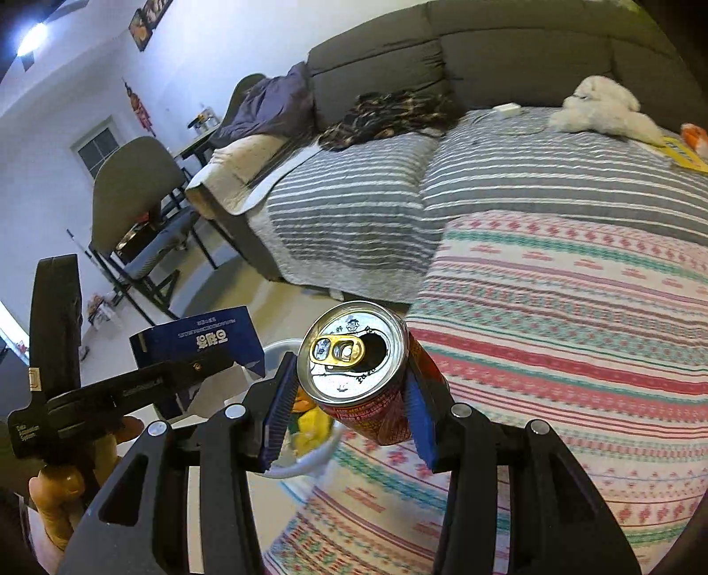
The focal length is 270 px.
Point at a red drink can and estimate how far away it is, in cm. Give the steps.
Position in the image: (355, 354)
Edges: (335, 418), (403, 321)
Size in pixels = √((403 − 335)² + (418 − 321)²) = 118 px
Real size ≈ 4.8 cm
Distance = focal length × real size / size in pixels = 270 × 4.8 / 118 = 11.0 cm
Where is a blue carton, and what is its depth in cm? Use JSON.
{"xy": [182, 338], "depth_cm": 17.2}
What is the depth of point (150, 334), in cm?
15.3
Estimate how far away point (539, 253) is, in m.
0.273
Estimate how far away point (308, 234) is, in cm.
65.0
